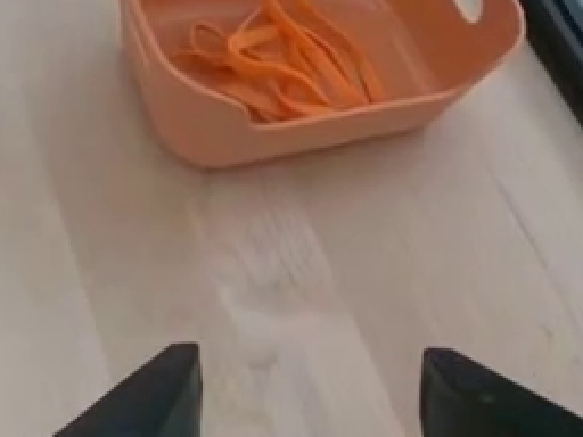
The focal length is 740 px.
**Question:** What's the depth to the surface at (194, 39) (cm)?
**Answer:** approximately 32.0 centimetres

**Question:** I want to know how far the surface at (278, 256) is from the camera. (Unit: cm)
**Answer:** approximately 28.9 centimetres

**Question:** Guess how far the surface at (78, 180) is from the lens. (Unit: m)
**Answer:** approximately 0.279 metres

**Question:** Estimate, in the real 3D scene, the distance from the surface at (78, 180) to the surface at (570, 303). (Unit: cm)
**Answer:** approximately 20.9 centimetres

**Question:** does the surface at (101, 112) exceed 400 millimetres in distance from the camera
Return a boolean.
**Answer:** false

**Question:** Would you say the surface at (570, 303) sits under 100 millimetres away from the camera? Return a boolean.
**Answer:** false

